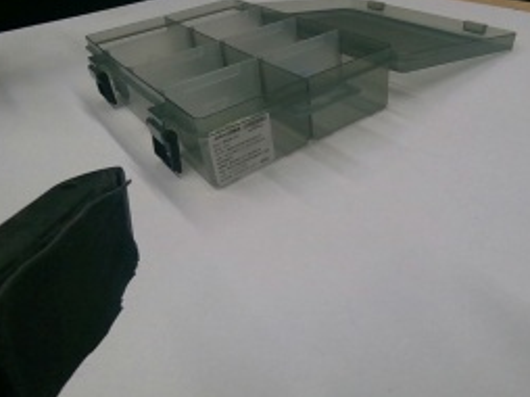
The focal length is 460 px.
**Which lateral direction should the lid be displaced in so that it is horizontally centred in the frame, the camera remaining stationary?**
left

**vertically in the picture, does the white label go down or up to reach the box located at <243, 76>?**
up

**Given the location of the lid located at <397, 26>, what camera-frame translation (left/right, up/down, forward/back) would bring the white label located at <241, 143> to it?**
114 millimetres right, then 111 millimetres up, then 189 millimetres forward

